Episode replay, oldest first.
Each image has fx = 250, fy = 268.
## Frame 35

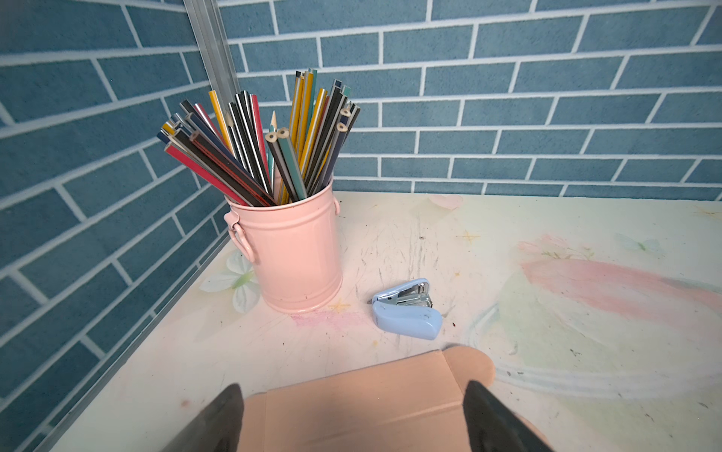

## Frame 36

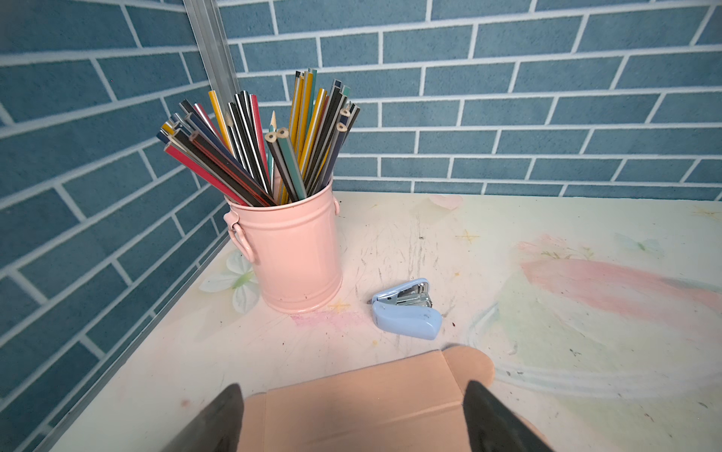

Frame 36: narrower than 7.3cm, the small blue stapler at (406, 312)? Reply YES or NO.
YES
